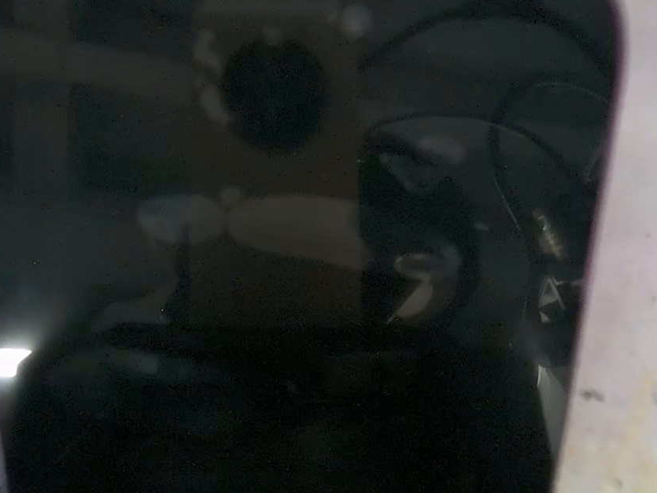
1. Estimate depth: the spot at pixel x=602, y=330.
3.7 inches
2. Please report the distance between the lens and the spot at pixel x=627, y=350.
3.7 inches
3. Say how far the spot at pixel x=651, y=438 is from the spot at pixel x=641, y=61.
2.3 inches
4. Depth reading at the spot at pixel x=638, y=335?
3.7 inches
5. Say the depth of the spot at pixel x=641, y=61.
3.4 inches
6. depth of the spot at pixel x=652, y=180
3.5 inches
